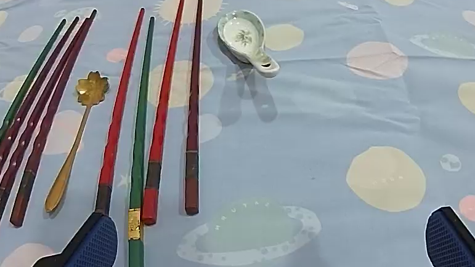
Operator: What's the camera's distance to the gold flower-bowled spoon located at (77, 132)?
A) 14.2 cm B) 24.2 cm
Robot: B
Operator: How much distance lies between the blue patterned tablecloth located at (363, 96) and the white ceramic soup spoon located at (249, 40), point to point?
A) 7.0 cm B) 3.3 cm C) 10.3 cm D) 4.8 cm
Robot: C
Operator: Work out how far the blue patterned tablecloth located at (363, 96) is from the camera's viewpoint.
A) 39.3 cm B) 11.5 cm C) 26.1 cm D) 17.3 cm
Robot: C
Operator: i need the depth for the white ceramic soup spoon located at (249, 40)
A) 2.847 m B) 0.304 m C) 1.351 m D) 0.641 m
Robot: B
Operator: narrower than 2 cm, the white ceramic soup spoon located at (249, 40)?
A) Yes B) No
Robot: B
